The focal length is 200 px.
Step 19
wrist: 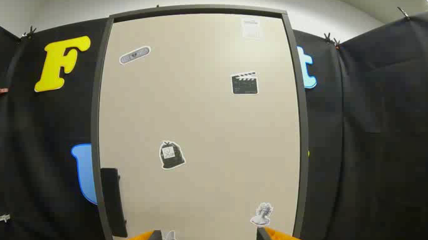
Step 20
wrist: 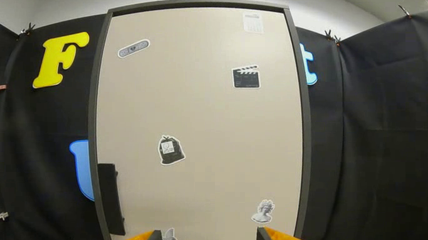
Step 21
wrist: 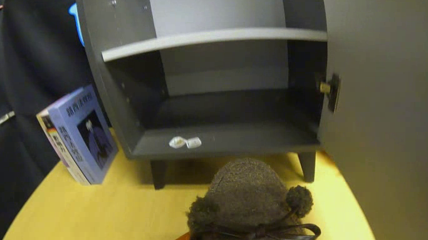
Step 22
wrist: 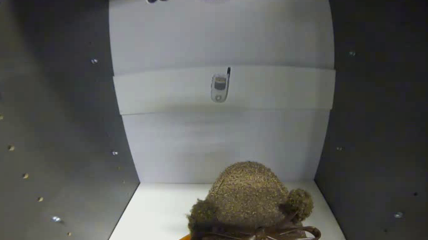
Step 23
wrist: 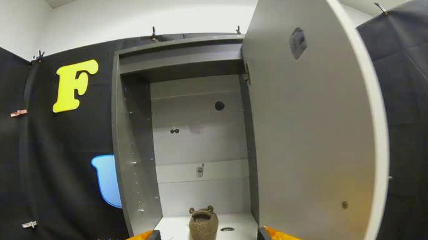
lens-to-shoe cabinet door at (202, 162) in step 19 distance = 338 mm.
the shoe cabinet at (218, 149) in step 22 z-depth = 359 mm.
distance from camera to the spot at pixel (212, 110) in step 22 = 334 mm.
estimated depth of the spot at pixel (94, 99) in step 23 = 917 mm.
